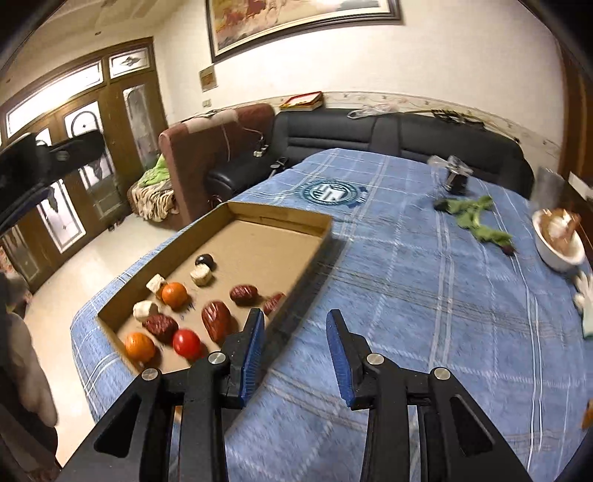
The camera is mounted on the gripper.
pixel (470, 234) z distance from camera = 31 cm
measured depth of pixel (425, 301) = 23 cm
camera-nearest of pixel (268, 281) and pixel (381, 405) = pixel (381, 405)
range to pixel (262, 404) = 17 cm
